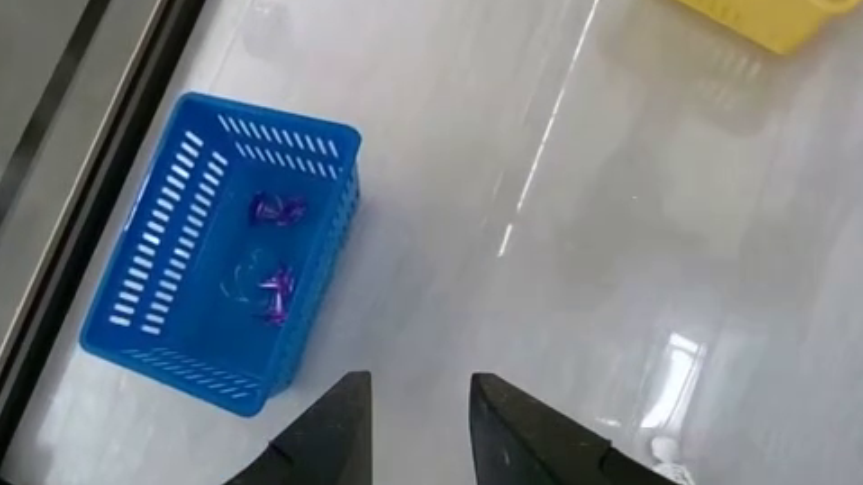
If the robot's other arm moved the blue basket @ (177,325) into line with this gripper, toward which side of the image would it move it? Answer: right
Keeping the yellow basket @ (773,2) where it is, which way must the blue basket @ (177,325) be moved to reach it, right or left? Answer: right
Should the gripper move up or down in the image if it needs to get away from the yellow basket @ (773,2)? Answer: down
